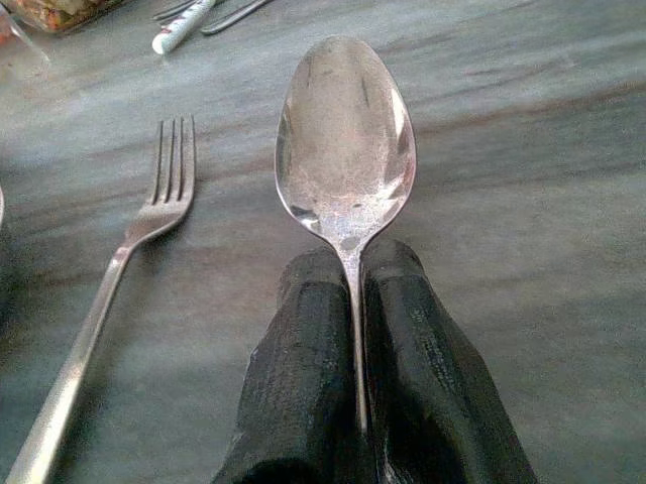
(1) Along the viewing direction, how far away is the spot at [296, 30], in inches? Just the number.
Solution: 8.4
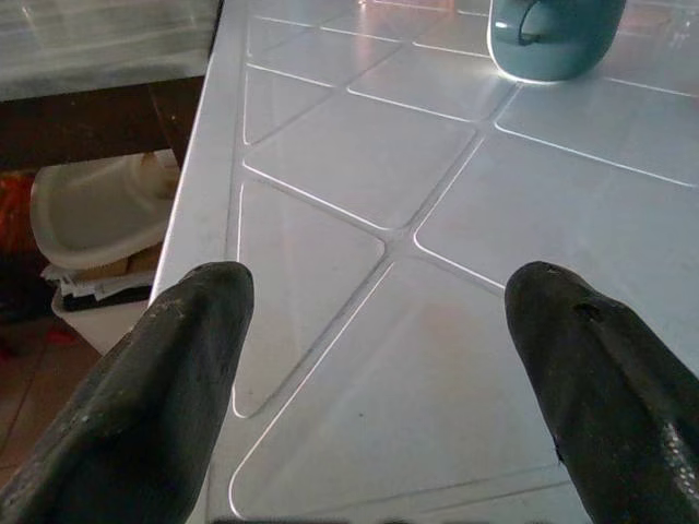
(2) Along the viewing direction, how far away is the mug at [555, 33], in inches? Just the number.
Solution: 9.7
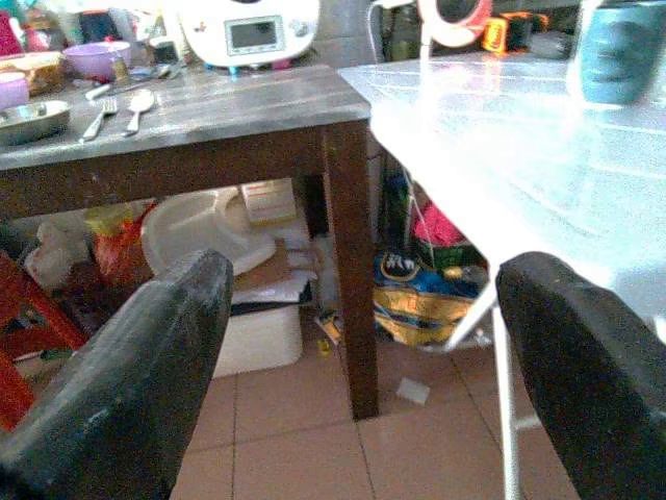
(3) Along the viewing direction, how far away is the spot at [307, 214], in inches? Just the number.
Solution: 45.9
